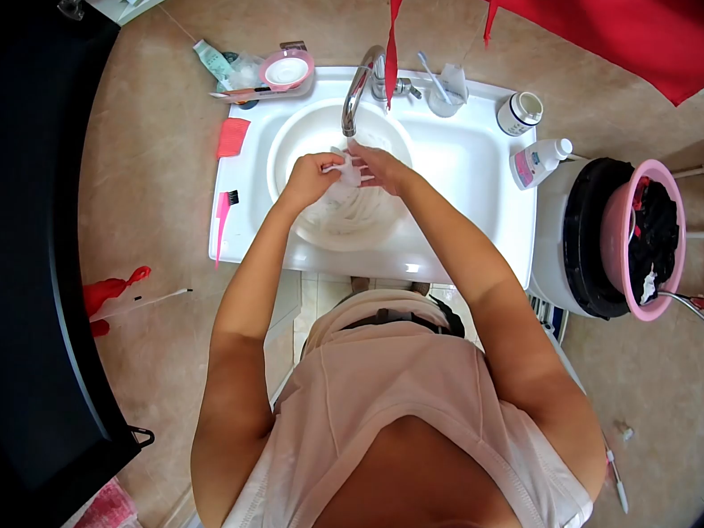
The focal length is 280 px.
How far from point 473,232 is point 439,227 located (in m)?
0.05

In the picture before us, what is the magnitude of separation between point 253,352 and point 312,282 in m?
1.11

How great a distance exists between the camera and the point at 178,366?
523 mm

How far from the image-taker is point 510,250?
58.3 cm

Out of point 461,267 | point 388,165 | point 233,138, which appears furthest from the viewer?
point 233,138

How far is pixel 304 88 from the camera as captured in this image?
50.2 cm

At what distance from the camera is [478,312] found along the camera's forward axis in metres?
0.34

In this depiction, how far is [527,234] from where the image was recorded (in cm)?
56.1

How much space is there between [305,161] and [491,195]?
458 millimetres

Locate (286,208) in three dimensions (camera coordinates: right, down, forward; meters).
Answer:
(-0.099, -0.083, 0.402)

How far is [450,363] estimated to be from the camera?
28.9 cm

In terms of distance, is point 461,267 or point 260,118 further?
point 260,118

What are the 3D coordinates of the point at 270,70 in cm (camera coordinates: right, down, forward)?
(-18.1, -40.3, 45.7)

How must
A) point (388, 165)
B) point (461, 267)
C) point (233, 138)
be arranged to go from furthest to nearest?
point (233, 138), point (388, 165), point (461, 267)

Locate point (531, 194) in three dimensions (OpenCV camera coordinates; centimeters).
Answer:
(43.0, -16.4, 54.4)

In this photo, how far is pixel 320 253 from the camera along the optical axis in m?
0.63

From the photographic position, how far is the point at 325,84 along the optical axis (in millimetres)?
581

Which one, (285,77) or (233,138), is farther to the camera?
(233,138)

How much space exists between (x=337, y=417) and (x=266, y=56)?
0.68 meters

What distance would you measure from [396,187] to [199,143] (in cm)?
47.5

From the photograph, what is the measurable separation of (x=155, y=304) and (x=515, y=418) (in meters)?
0.61

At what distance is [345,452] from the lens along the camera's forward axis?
0.675ft
